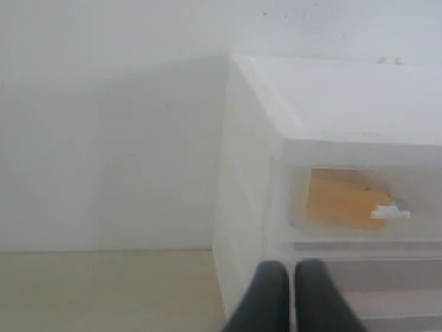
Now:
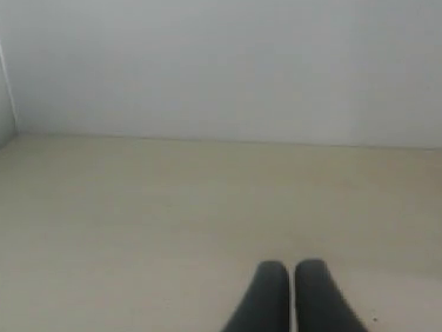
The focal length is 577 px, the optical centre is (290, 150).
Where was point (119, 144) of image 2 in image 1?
out of view
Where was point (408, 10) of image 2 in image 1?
[150, 115]
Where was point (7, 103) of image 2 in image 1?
out of view
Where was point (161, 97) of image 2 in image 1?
out of view
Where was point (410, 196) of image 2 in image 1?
[151, 313]
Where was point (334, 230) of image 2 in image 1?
out of view
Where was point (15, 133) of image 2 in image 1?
out of view
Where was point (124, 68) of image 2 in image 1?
out of view
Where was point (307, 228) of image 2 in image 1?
out of view
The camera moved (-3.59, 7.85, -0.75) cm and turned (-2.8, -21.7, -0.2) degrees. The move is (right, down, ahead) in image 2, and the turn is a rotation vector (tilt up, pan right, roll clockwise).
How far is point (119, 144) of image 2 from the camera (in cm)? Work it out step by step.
In image 1: out of view, so can't triangulate
Depth by eye ≈ 65.9 cm
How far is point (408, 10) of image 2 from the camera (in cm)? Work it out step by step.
In image 1: (150, 115)
Lens distortion: small
Without the rotation = (150, 115) rotated by (2.8, 21.7, 0.2) degrees = (372, 87)
Shift in y = 87 − 10 = 77 px
Pixels from centre = 87 − 150 = -63 px
Depth = (focal length × move down − pixels from centre × move ahead) / shift = (577 × 7.85 − (-63) × (-0.75)) / 77 = (4529.45 − 47.25) / 77 = 4482.2 / 77 = 58.2 cm
